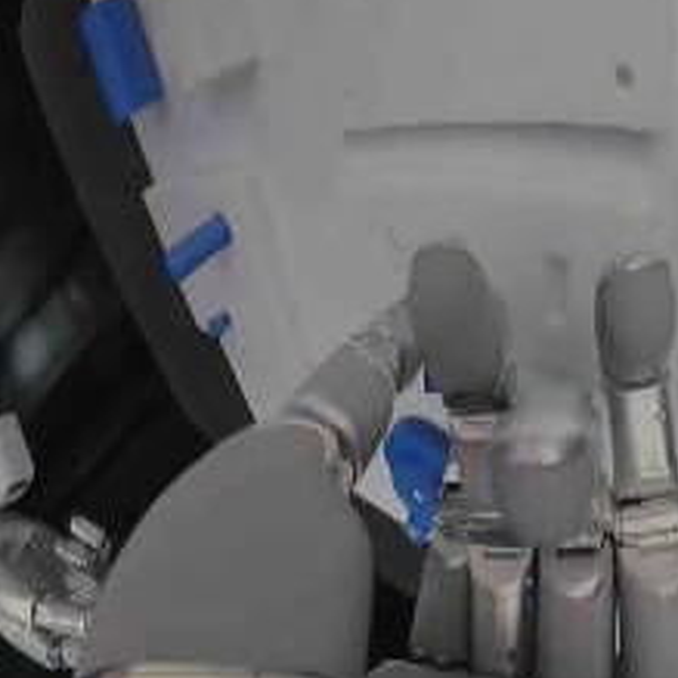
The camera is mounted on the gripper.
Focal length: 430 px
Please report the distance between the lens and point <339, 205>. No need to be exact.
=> 0.18 m
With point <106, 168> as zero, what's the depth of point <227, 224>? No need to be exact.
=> -0.11 m
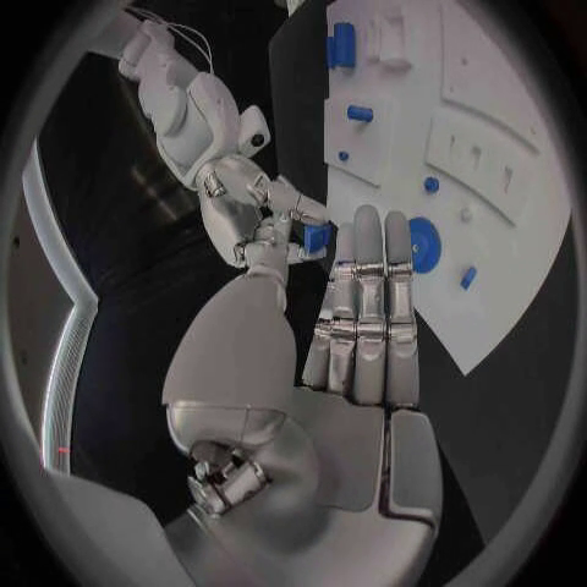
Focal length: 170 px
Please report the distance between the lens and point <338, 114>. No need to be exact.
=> 0.20 m
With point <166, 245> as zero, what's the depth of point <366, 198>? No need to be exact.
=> -0.93 m
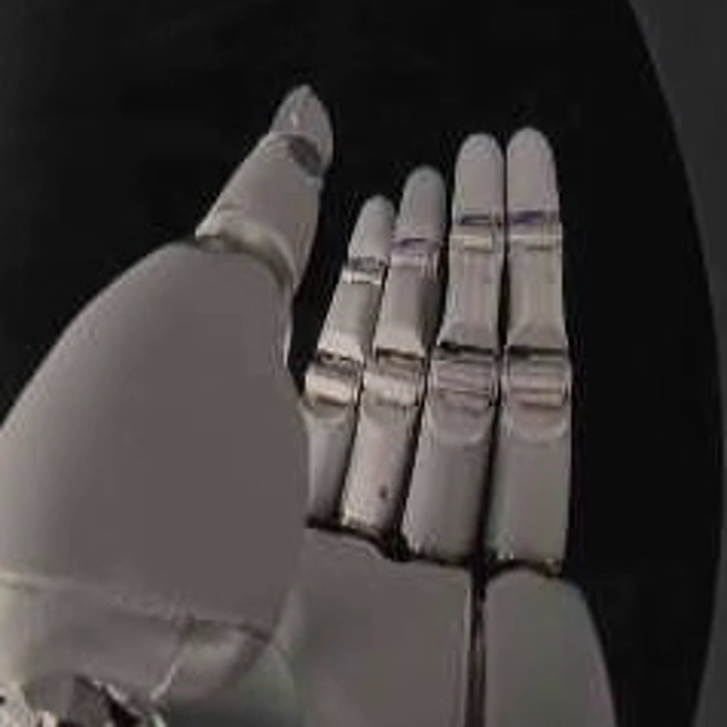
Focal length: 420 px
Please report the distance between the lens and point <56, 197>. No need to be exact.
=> 0.65 m
